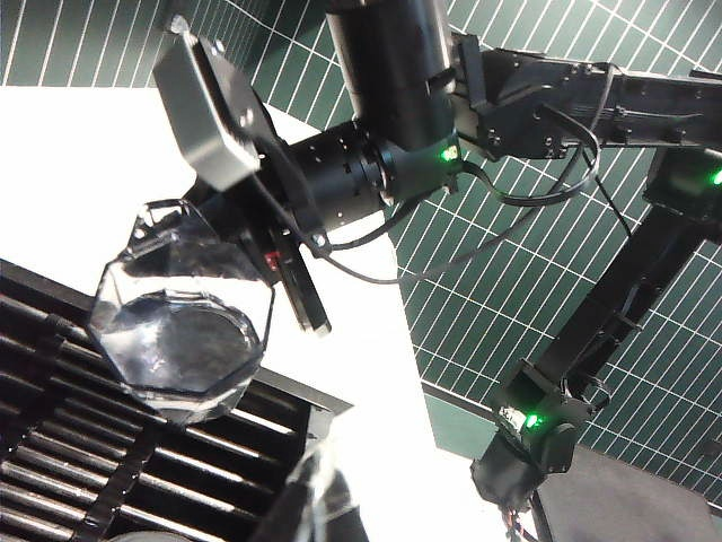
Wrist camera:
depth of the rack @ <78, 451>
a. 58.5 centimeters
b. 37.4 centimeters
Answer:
b
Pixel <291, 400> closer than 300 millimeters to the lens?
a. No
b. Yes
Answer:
a
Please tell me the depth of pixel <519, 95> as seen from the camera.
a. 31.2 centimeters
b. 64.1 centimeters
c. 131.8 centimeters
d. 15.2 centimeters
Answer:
a
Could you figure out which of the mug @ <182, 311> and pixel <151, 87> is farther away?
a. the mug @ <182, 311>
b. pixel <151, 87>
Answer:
b
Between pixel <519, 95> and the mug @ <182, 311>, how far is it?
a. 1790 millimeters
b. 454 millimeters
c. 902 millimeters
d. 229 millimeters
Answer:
d
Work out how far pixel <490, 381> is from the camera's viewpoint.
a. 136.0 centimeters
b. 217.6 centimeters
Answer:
b
